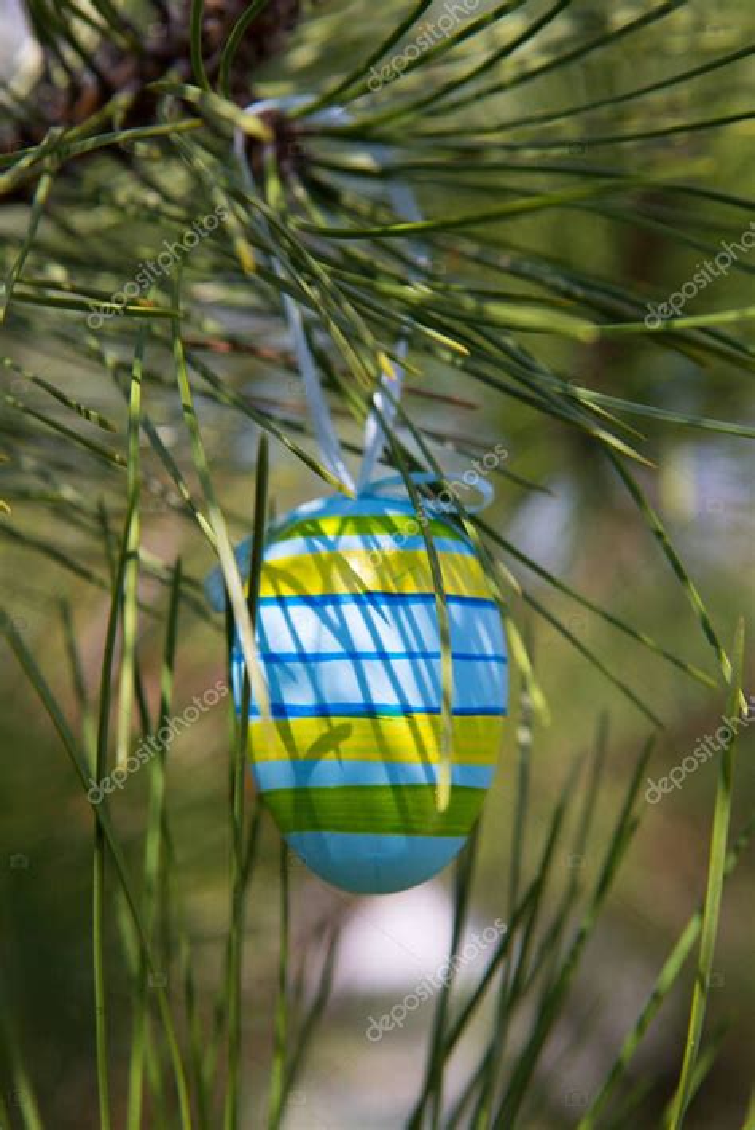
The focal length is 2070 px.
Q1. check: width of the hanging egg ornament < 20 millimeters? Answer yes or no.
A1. No

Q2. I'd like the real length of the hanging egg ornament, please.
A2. My estimate is 60 millimeters.

